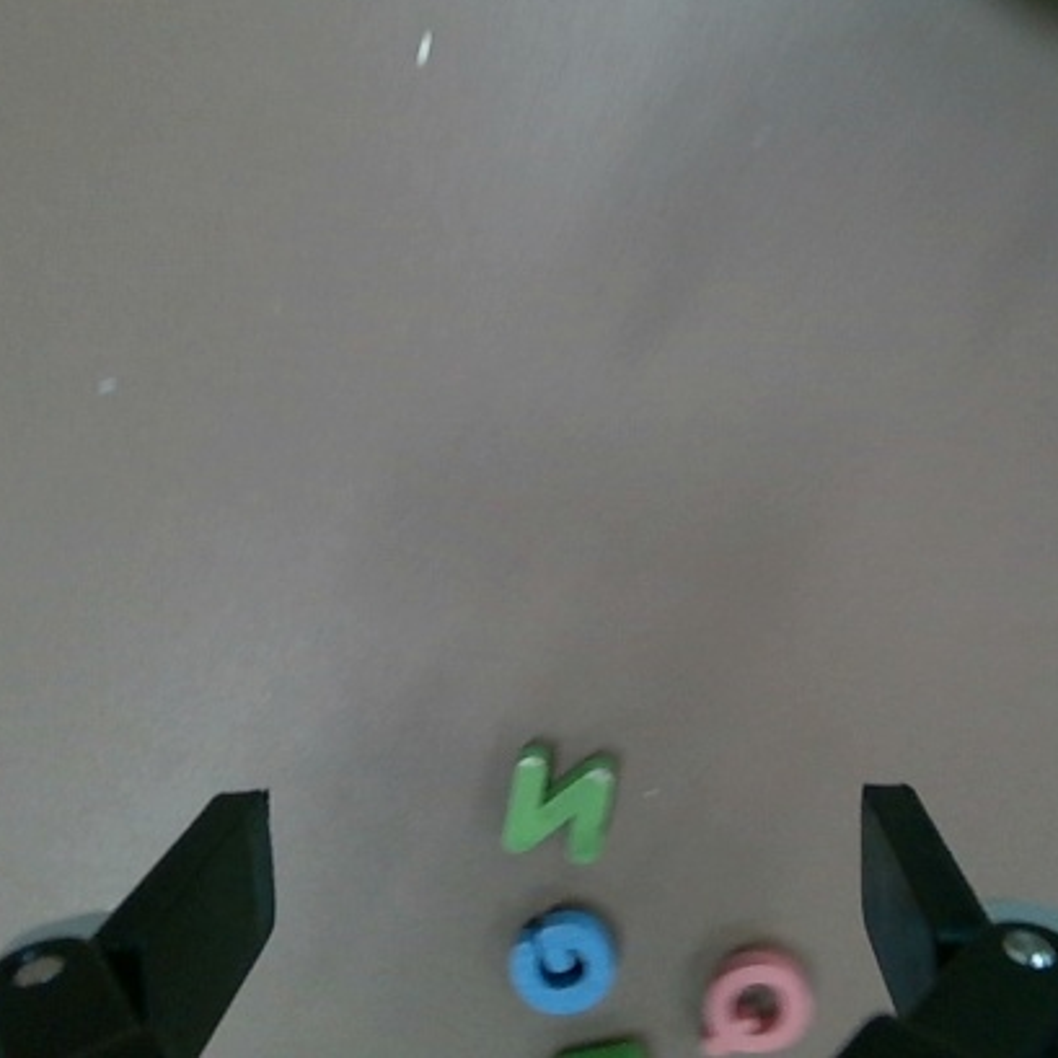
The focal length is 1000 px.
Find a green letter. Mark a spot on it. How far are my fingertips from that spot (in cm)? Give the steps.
Where the fingertips would meet: pixel (565, 805), depth ~ 16.4 cm
Green letter: pixel (583, 800), depth ~ 31.2 cm
Ahead = object depth - fingertip depth = 31.2 - 16.4 = 14.8 cm
Right of the fingertips ~ -0.4 cm
Down from the fingertips ~ 5.3 cm
Distance = sqrt(ahead**2 + right**2 + down**2) = sqrt(14.8**2 + (-0.4)**2 + 5.3**2) = 15.7 cm
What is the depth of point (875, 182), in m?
0.29
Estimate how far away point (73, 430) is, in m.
0.29
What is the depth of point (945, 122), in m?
0.29
